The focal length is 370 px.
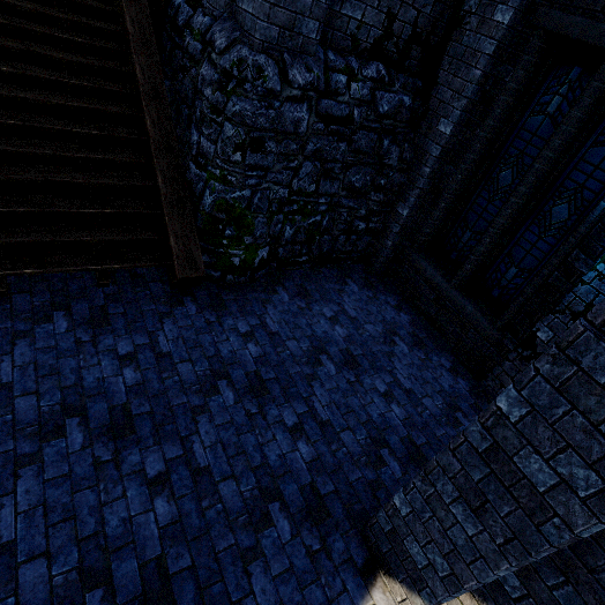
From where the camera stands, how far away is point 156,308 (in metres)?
5.09

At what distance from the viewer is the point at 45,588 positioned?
2.85 m

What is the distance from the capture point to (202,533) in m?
3.35

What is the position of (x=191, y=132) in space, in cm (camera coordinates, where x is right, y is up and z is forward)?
(-159, 247, 536)

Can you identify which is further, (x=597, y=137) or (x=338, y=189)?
(x=338, y=189)

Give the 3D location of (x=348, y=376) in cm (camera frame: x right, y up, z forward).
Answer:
(65, -103, 517)

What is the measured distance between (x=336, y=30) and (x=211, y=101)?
1935 millimetres

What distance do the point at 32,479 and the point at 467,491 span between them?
139 inches

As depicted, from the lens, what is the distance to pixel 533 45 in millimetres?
4561

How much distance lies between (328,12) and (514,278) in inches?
182

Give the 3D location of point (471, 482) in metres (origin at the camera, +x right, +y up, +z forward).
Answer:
(1.18, -1.24, 2.53)

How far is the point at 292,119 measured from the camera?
15.9 feet

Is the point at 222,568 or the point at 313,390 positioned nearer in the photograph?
the point at 222,568

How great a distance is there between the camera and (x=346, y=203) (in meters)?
6.38

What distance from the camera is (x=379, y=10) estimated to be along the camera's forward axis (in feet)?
16.1

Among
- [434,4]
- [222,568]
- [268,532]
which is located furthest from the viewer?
[434,4]

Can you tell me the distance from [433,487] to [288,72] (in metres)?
4.76

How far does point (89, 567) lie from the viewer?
2997mm

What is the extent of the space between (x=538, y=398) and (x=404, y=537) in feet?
6.20

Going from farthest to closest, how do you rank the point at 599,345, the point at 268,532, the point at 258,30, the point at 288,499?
the point at 258,30 → the point at 288,499 → the point at 268,532 → the point at 599,345

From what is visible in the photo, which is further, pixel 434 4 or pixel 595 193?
pixel 434 4

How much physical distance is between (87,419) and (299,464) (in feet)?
7.17

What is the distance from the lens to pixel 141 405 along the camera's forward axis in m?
4.05
